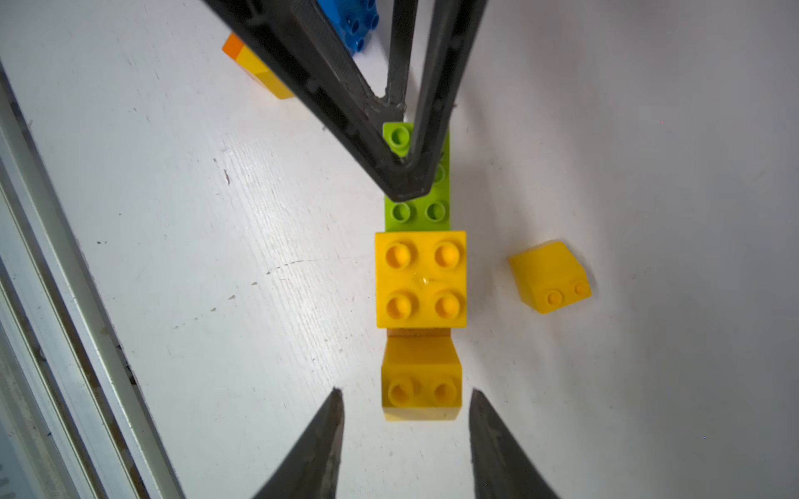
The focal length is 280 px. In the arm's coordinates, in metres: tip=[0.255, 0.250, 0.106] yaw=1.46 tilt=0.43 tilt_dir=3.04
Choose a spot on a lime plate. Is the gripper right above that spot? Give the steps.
Lime plate: pixel (418, 213)
Going straight down, the gripper lands at: (402, 395)
Gap right in the picture ≈ 0.006 m
Gap up in the picture ≈ 0.063 m
Picture right, in the arm's axes = (cos(yaw), sin(yaw)) = (cos(1.46), sin(1.46)) = (0.111, 0.994)
Picture up, in the arm's axes = (-sin(yaw), cos(yaw)) = (-0.994, 0.111)
Move = gap right × picture right + gap up × picture up = 0.006 × (0.111, 0.994) + 0.063 × (-0.994, 0.111) = (-0.062, 0.013) m
Goal = tip + move = (0.255, 0.250) + (-0.062, 0.013) = (0.193, 0.263) m
Length of the move = √((-0.062)² + 0.013²) = 0.063 m
Lined up (within 0.02 m)? 0.063 ≥ 0.02, so no
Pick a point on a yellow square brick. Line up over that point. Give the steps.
Yellow square brick: pixel (422, 279)
Going straight down, the gripper lands at: (402, 395)
Gap right in the picture ≈ 0.007 m
Gap up in the picture ≈ 0.041 m
Picture right, in the arm's axes = (cos(yaw), sin(yaw)) = (cos(1.46), sin(1.46)) = (0.111, 0.994)
Picture up, in the arm's axes = (-sin(yaw), cos(yaw)) = (-0.994, 0.111)
Move = gap right × picture right + gap up × picture up = 0.007 × (0.111, 0.994) + 0.041 × (-0.994, 0.111) = (-0.040, 0.012) m
Goal = tip + move = (0.255, 0.250) + (-0.040, 0.012) = (0.215, 0.262) m
Length of the move = √((-0.040)² + 0.012²) = 0.042 m
Lined up to begin with (within 0.02 m)? 0.042 ≥ 0.02, so no
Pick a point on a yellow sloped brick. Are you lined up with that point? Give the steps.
Yellow sloped brick: pixel (422, 376)
Going straight down, the gripper lands at: (402, 395)
Gap right in the picture ≈ 0.007 m
Gap up in the picture ≈ 0.006 m
Picture right, in the arm's axes = (cos(yaw), sin(yaw)) = (cos(1.46), sin(1.46)) = (0.111, 0.994)
Picture up, in the arm's axes = (-sin(yaw), cos(yaw)) = (-0.994, 0.111)
Move = gap right × picture right + gap up × picture up = 0.007 × (0.111, 0.994) + 0.006 × (-0.994, 0.111) = (-0.005, 0.008) m
Goal = tip + move = (0.255, 0.250) + (-0.005, 0.008) = (0.250, 0.258) m
Length of the move = √((-0.005)² + 0.008²) = 0.009 m
Lined up (within 0.02 m)? 0.009 < 0.02, so yes
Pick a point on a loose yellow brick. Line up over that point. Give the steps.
Loose yellow brick: pixel (548, 277)
Going straight down, the gripper lands at: (402, 395)
Gap right in the picture ≈ 0.086 m
Gap up in the picture ≈ 0.034 m
Picture right, in the arm's axes = (cos(yaw), sin(yaw)) = (cos(1.46), sin(1.46)) = (0.111, 0.994)
Picture up, in the arm's axes = (-sin(yaw), cos(yaw)) = (-0.994, 0.111)
Move = gap right × picture right + gap up × picture up = 0.086 × (0.111, 0.994) + 0.034 × (-0.994, 0.111) = (-0.024, 0.089) m
Goal = tip + move = (0.255, 0.250) + (-0.024, 0.089) = (0.231, 0.339) m
Length of the move = √((-0.024)² + 0.089²) = 0.092 m
Lined up to begin with (within 0.02 m)? 0.092 ≥ 0.02, so no
